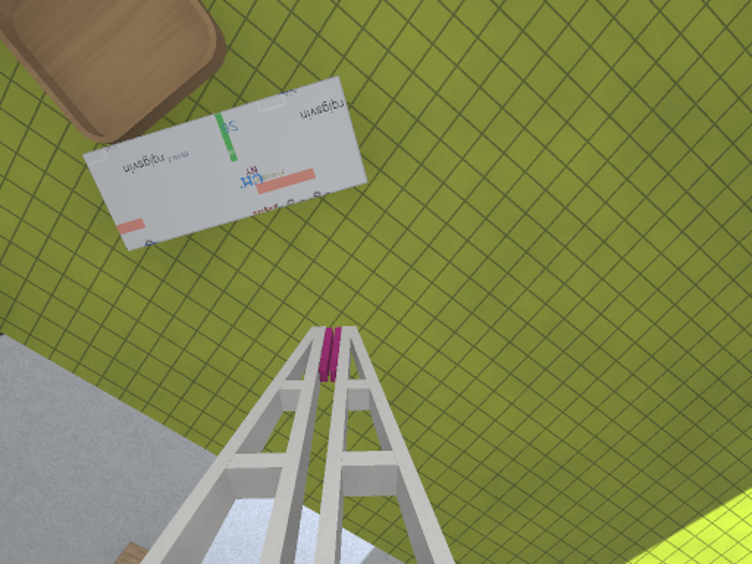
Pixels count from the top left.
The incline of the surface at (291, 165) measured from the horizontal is 0 degrees.
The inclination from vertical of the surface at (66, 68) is 90 degrees.
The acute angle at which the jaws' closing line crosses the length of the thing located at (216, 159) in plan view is 15 degrees.
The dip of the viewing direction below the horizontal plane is 74 degrees.
